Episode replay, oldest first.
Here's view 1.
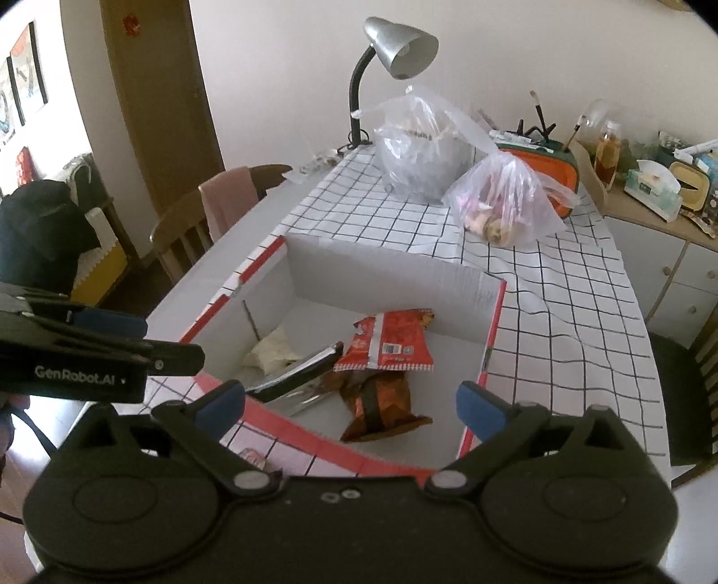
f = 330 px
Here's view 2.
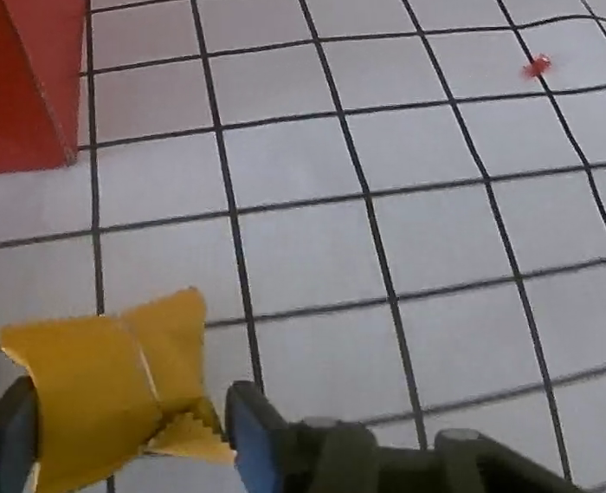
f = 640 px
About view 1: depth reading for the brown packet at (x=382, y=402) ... 29 centimetres
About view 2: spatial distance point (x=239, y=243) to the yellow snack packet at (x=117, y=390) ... 9 centimetres
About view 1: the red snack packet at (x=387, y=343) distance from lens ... 35 centimetres
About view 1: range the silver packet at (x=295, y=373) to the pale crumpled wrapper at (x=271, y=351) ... 4 centimetres
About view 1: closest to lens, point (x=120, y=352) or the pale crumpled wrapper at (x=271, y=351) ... point (x=120, y=352)
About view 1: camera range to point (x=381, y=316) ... 39 centimetres
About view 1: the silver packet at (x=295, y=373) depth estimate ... 33 centimetres
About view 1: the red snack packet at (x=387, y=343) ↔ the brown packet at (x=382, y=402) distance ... 7 centimetres
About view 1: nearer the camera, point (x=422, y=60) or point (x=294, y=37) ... point (x=422, y=60)
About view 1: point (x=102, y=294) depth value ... 149 centimetres
